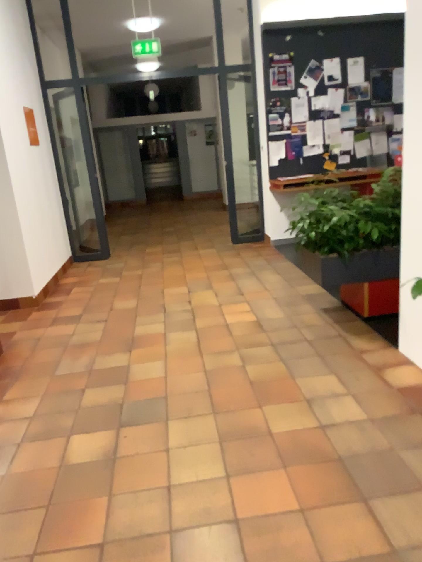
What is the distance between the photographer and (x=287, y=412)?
240 centimetres

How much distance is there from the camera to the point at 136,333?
12.0 feet

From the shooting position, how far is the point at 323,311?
3758 mm

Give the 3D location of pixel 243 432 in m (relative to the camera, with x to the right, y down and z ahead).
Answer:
(0.17, 0.78, 2.28)

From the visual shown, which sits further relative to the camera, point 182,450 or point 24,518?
point 182,450

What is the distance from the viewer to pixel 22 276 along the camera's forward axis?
4.53 metres

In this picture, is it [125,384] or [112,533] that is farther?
[125,384]

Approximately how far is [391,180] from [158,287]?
250 cm

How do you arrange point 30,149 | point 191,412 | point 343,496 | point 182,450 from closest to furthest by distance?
point 343,496
point 182,450
point 191,412
point 30,149

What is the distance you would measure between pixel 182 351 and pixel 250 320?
0.70m

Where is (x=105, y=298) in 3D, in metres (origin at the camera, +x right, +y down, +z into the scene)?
(-1.05, 0.24, 4.60)

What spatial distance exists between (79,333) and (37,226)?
166cm

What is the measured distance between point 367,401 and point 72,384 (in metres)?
1.78

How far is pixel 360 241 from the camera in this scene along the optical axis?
10.7ft

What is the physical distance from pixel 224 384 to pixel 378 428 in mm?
910

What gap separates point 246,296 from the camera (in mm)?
4281

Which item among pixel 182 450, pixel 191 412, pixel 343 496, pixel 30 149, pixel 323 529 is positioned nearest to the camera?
pixel 323 529

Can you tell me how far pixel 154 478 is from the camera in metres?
2.02

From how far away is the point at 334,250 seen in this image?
328cm

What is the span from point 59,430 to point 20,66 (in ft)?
13.0

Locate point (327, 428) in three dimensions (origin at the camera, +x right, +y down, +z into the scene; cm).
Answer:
(57, 75, 224)

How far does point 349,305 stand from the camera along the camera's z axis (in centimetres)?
363
